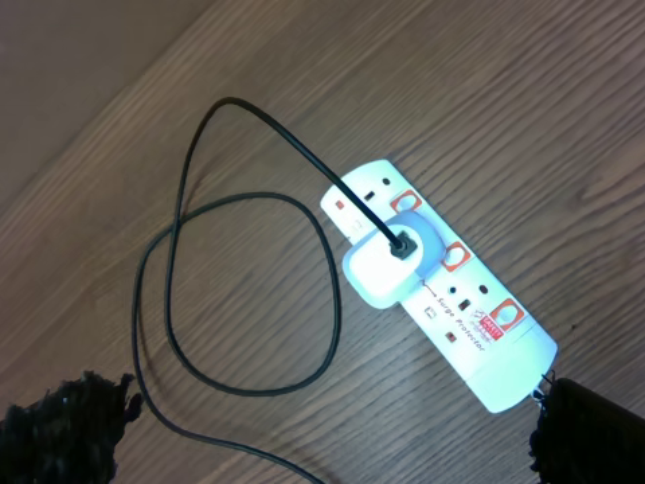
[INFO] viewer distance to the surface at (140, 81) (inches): 18
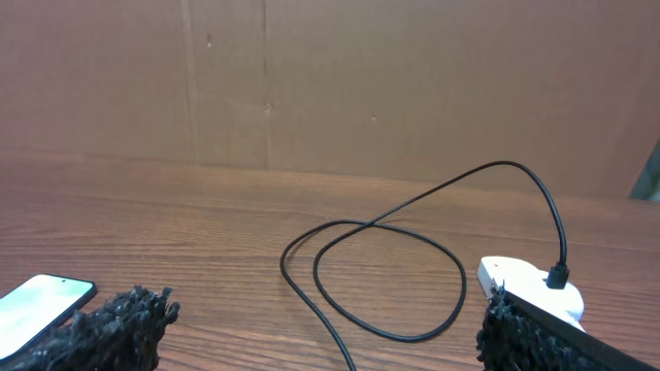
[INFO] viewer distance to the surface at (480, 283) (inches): 15
